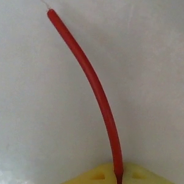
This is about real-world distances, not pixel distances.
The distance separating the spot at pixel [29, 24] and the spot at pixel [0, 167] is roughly 5.5 cm.
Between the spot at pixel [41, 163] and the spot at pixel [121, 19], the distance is 6.2 cm.
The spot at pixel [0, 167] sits 9.5 cm from the camera.
